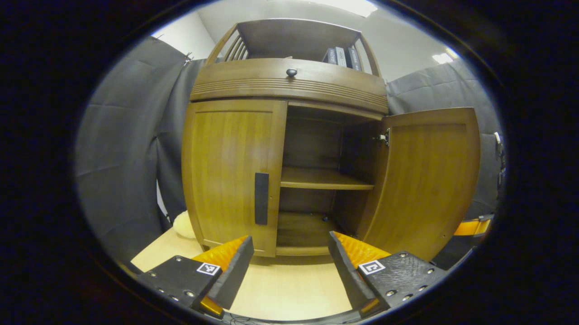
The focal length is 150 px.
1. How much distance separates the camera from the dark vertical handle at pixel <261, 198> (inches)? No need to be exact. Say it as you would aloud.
eight inches
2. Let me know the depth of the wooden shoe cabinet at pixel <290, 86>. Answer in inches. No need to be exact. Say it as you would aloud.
seven inches
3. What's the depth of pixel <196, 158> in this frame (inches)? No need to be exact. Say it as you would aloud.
seven inches
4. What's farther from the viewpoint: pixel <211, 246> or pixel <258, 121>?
pixel <211, 246>
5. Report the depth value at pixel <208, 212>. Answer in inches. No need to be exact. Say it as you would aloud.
eight inches
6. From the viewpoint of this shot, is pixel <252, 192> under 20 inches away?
yes
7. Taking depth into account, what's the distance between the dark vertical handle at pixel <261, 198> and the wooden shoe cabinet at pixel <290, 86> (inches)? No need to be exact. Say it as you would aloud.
seven inches
